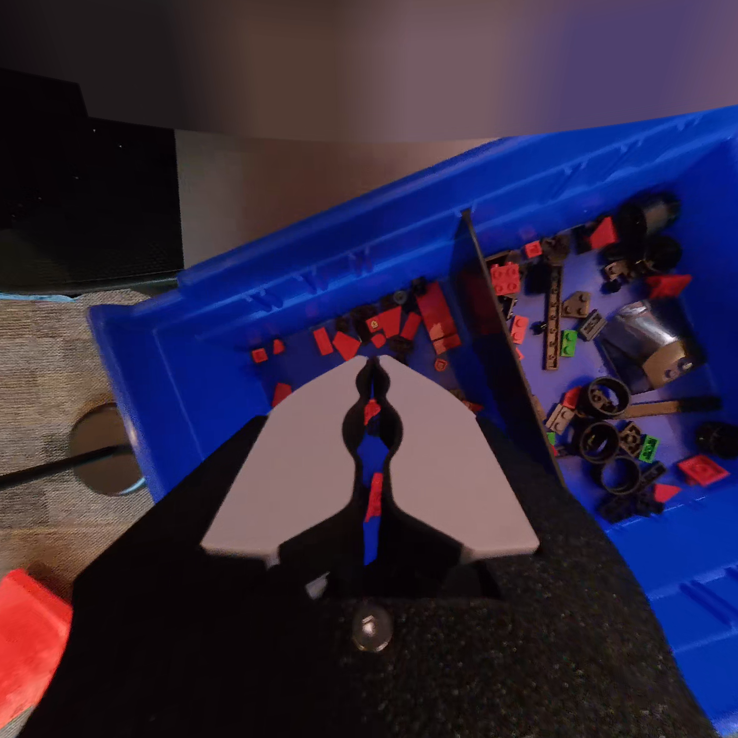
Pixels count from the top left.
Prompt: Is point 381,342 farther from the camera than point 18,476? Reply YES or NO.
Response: NO

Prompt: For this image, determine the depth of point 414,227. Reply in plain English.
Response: About 14.5 cm from the camera.

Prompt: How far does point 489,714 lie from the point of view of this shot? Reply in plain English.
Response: Depth: 4.0 cm.

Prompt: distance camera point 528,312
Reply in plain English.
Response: 21.3 cm or so.

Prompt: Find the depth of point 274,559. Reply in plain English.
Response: I'd estimate 6.1 cm.

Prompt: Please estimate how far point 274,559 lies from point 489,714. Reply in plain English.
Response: Just about 3.8 cm.

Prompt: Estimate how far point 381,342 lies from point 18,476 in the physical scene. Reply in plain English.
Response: Somewhere around 87.2 cm.

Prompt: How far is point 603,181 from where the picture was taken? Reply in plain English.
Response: Its depth is about 16.3 cm.

